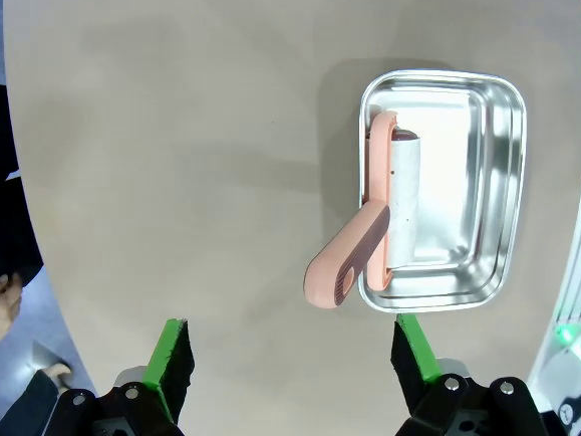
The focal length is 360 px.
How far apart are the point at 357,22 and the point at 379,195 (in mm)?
141

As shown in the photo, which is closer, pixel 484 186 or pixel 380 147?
pixel 380 147

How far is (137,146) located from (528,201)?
1.207ft

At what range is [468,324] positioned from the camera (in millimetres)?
347

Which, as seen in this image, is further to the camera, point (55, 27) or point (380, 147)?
point (55, 27)

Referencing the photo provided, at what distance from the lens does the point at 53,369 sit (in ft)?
5.069

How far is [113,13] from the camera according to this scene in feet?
0.868

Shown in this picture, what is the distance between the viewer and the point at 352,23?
0.852 feet

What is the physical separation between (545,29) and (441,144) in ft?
0.513

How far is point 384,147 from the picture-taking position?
23.5 centimetres

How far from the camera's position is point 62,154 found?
0.313 meters

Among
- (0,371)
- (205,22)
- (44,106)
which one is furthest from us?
(0,371)

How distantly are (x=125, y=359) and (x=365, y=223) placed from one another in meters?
0.357

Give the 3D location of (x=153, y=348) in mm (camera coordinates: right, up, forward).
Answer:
(-160, -151, 386)

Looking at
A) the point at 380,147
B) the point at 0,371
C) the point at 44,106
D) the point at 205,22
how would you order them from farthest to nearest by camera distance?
1. the point at 0,371
2. the point at 44,106
3. the point at 205,22
4. the point at 380,147

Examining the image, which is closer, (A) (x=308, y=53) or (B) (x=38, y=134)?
(A) (x=308, y=53)

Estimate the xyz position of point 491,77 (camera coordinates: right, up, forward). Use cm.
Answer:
(13.8, 9.7, 21.2)

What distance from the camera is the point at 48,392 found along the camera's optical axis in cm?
146.9

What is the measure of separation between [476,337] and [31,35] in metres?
0.572

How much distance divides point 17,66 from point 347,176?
0.357 meters

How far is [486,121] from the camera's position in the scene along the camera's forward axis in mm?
269

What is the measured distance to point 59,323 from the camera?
146.7 centimetres

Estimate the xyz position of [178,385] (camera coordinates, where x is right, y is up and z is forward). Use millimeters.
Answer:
(-39, -58, 113)
